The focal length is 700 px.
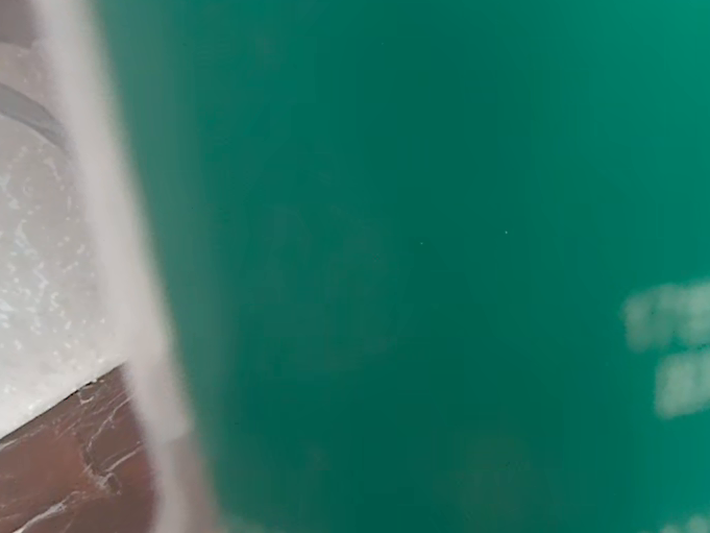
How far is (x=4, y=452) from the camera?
569 millimetres

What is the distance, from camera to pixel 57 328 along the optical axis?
0.670 meters

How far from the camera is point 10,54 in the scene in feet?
2.096

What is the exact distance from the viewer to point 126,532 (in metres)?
0.457

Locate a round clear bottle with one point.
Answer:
(483, 225)

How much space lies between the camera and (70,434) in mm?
574
